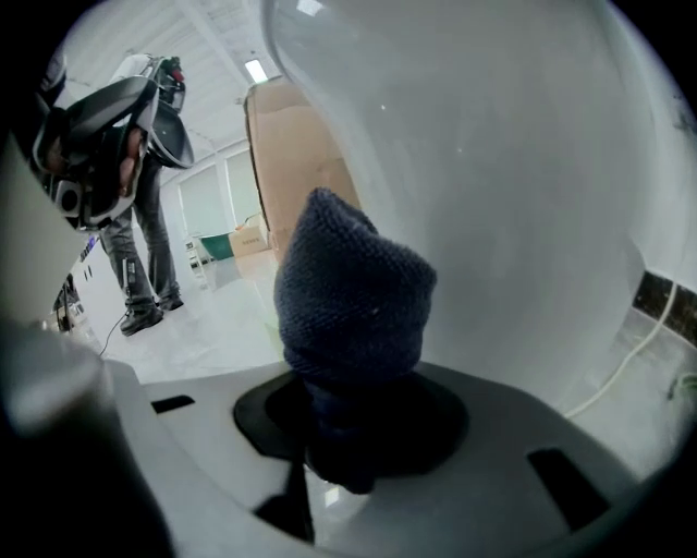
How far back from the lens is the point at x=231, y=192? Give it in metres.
3.189
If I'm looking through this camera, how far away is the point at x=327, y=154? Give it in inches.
13.5
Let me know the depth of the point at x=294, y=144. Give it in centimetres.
32.9
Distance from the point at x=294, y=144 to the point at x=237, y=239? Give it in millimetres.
2826
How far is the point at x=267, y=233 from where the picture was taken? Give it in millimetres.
2422
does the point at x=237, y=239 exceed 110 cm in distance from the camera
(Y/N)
Y.
